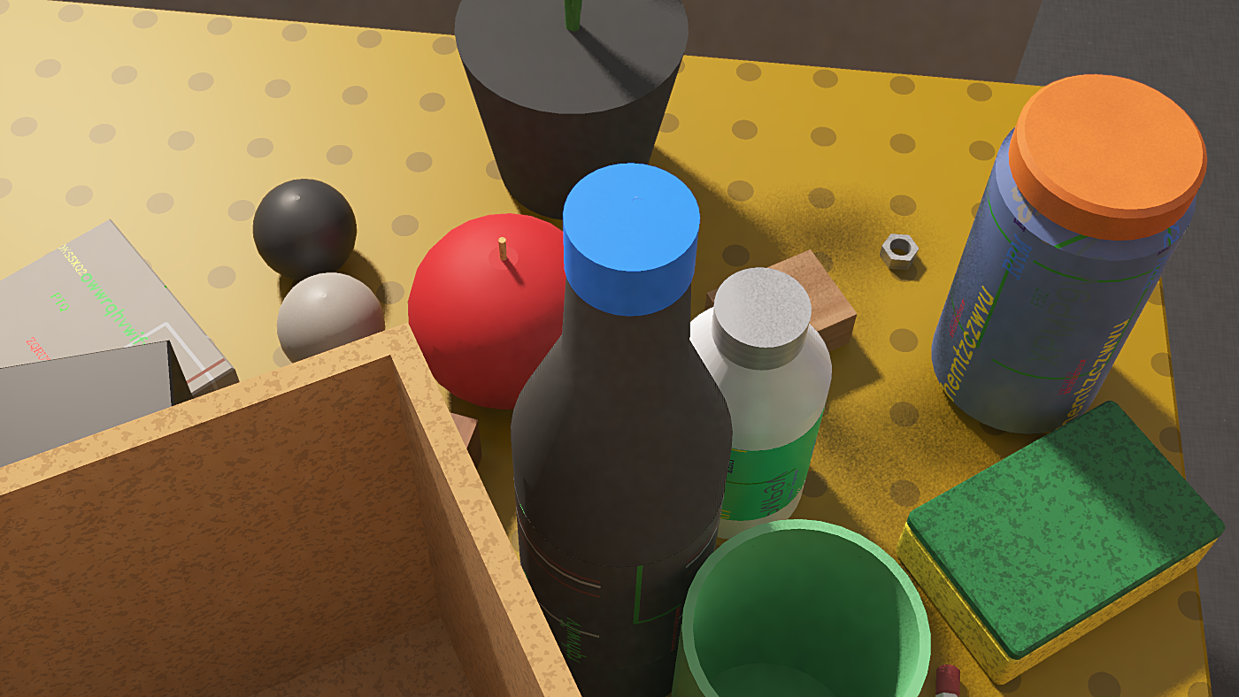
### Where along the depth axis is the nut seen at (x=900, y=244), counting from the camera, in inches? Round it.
24 inches

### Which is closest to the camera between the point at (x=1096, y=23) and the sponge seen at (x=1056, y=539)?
the sponge seen at (x=1056, y=539)

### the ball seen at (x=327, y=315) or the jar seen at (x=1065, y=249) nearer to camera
the jar

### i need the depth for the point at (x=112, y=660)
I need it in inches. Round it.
18 inches

